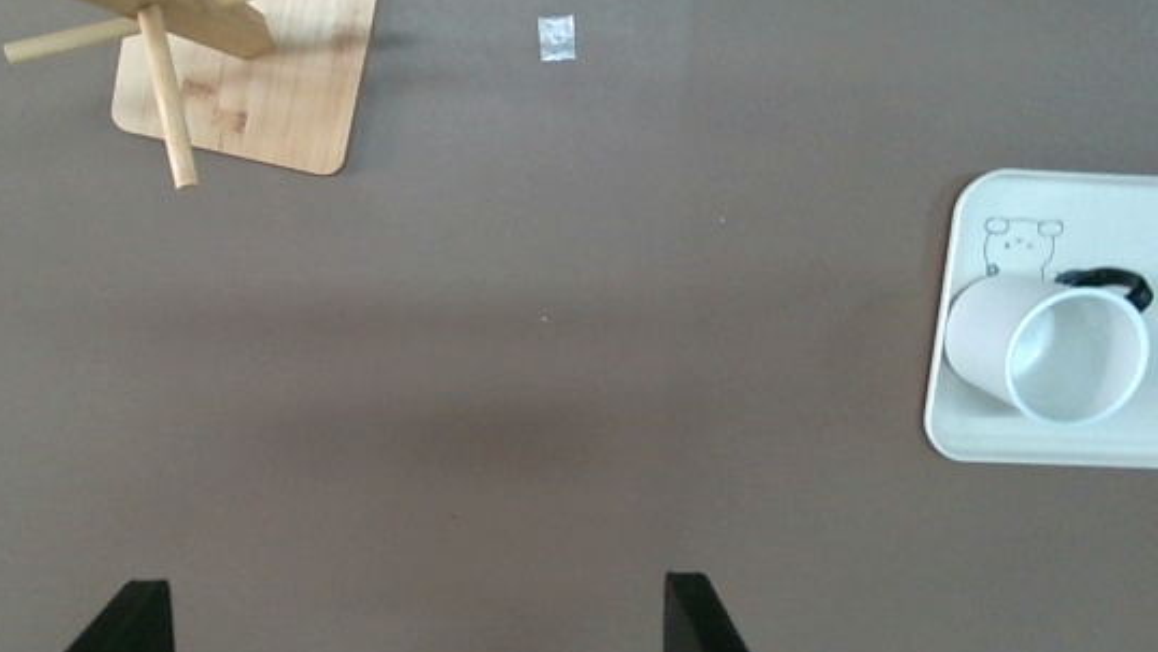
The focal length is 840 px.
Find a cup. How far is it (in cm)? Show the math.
Pixel: (1055, 347)
Opposite edges: (1049, 282), (1049, 422)
Size in pixels = 422 - 282 = 140 px
Real size ≈ 9.9 cm
Depth = focal length × real size / size in pixels = 840 × 9.9 / 140 = 59.4 cm
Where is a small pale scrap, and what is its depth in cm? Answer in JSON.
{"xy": [558, 29], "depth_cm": 57.4}
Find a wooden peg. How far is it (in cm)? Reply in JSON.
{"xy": [151, 18], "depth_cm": 35.2}
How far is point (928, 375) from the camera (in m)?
0.623
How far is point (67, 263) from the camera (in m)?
0.589
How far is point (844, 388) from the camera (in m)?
0.623
